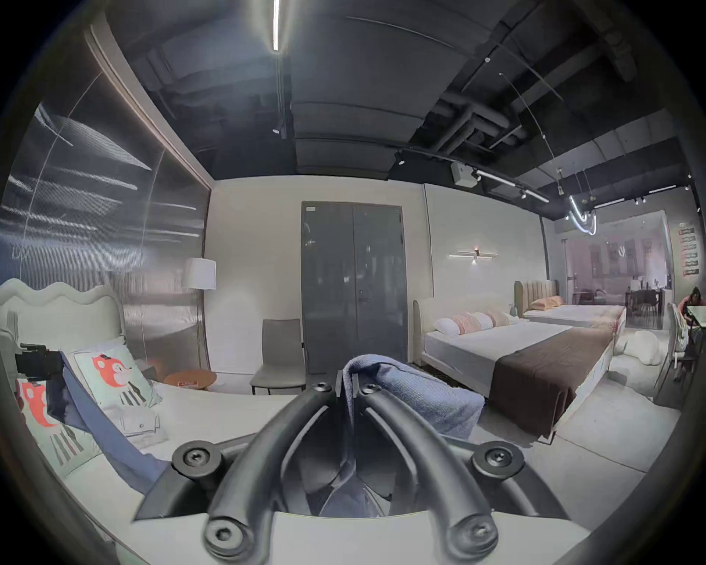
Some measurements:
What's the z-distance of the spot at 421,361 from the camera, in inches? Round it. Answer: 106 in
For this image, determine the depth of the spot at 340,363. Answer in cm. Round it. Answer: 269 cm
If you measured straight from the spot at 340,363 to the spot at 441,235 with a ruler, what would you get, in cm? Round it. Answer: 241 cm
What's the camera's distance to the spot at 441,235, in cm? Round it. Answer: 303 cm
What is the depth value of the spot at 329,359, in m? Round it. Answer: 2.66 m
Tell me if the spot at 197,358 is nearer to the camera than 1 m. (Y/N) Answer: N
